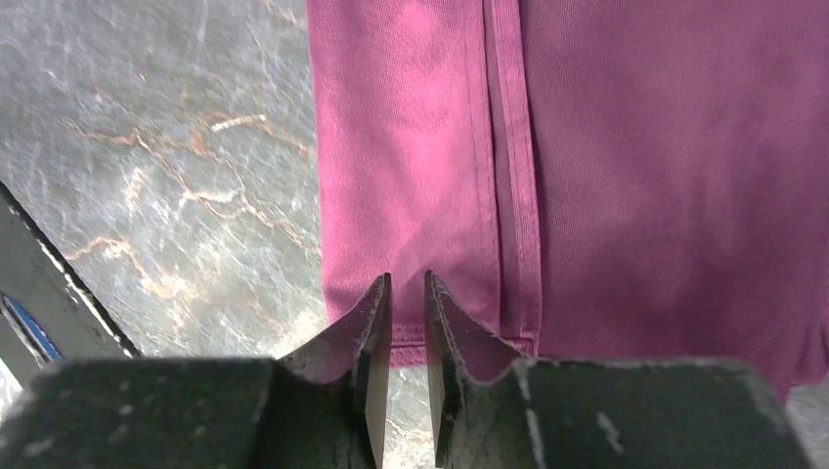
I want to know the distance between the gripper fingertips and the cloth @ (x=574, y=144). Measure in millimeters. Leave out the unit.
72

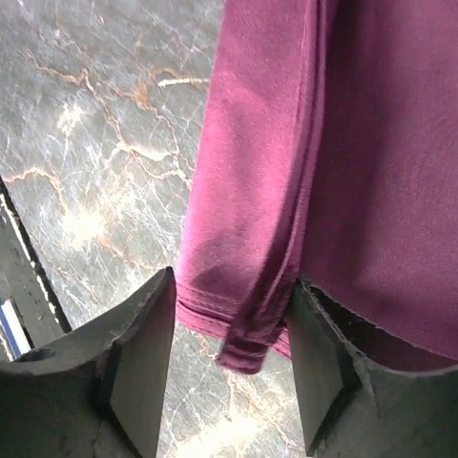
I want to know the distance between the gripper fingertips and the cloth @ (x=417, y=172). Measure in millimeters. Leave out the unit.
72

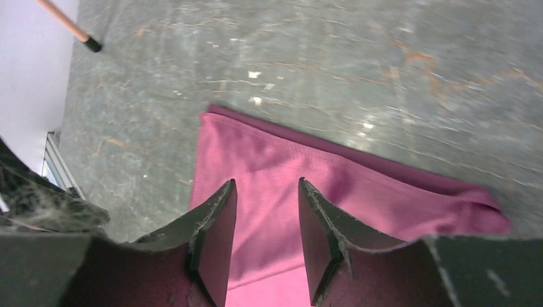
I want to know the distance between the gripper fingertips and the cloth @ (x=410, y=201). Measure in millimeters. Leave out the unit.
93

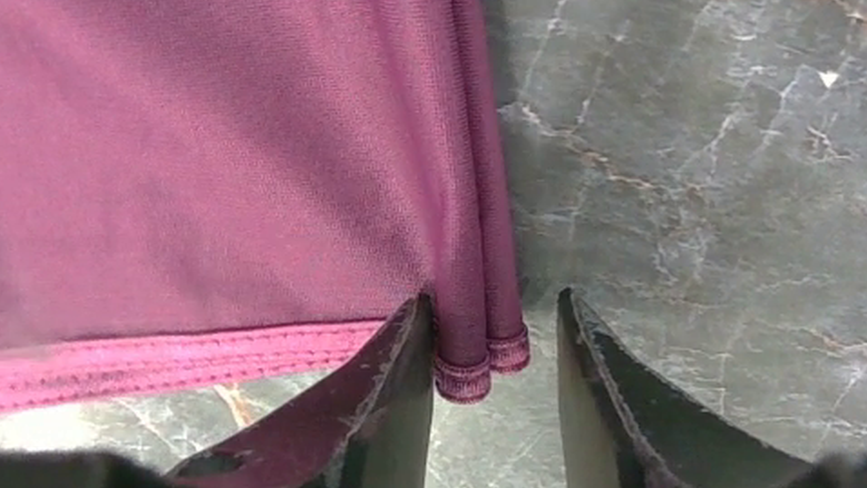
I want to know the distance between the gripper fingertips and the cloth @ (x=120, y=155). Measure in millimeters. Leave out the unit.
76

